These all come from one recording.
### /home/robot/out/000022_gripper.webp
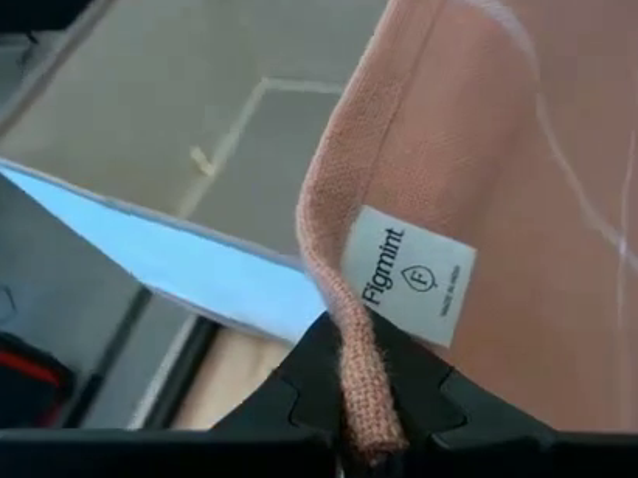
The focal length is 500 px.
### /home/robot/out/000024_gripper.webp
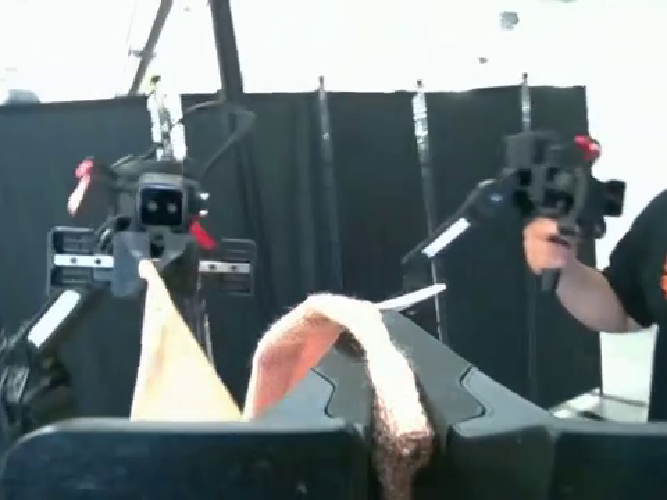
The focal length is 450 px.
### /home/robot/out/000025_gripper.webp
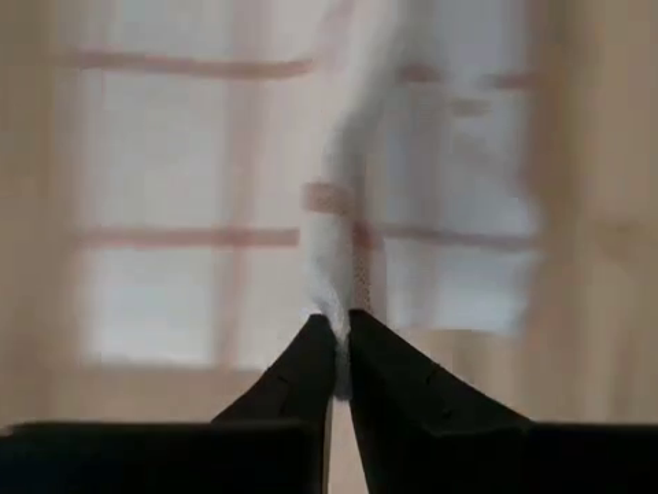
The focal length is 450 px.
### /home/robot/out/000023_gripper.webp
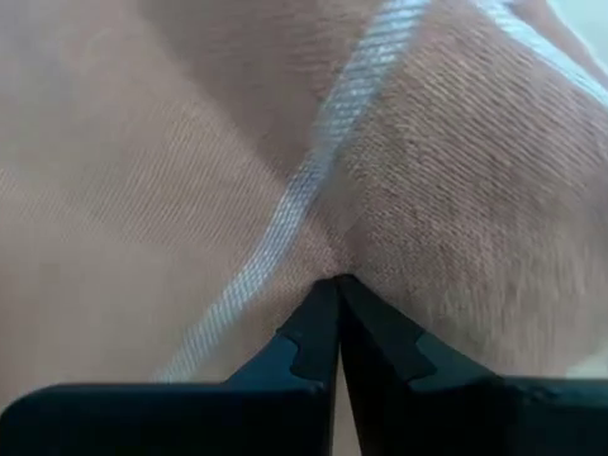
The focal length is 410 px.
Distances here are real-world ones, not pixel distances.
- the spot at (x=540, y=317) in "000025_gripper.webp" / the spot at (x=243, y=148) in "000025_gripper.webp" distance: 0.16 metres
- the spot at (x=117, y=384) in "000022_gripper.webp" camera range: 1.49 metres
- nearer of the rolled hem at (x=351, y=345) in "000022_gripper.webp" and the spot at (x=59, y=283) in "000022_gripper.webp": the rolled hem at (x=351, y=345) in "000022_gripper.webp"
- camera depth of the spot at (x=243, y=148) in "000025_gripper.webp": 0.19 metres
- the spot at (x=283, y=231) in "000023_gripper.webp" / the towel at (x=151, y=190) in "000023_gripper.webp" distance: 0.03 metres
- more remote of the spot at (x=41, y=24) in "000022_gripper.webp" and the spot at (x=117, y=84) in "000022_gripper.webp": the spot at (x=41, y=24) in "000022_gripper.webp"
